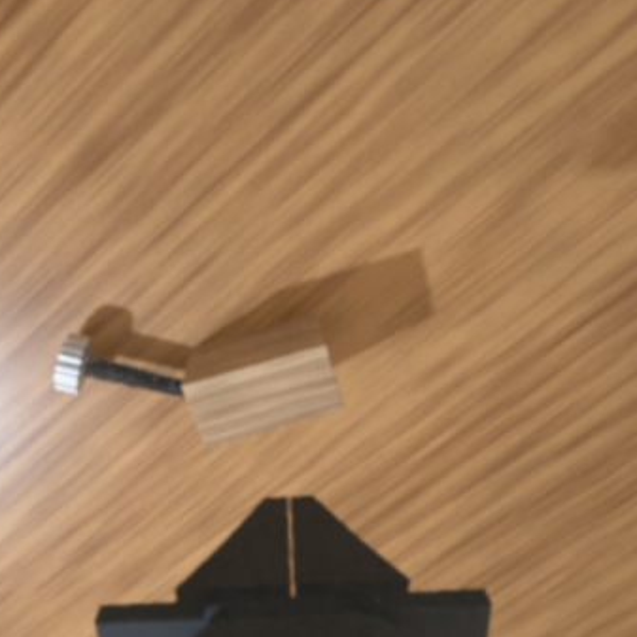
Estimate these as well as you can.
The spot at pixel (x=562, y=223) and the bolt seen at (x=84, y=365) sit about 24.5 cm from each other.
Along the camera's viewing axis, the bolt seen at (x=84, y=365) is 28.1 cm out.
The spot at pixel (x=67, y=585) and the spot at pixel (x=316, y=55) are 31.9 cm apart.
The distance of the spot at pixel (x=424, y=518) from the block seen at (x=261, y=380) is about 15.8 cm.
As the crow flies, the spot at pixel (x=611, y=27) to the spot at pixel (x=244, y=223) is 18.4 cm.
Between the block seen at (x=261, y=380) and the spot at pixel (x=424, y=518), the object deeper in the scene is the spot at pixel (x=424, y=518).
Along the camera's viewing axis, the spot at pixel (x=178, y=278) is 29.5 cm out.
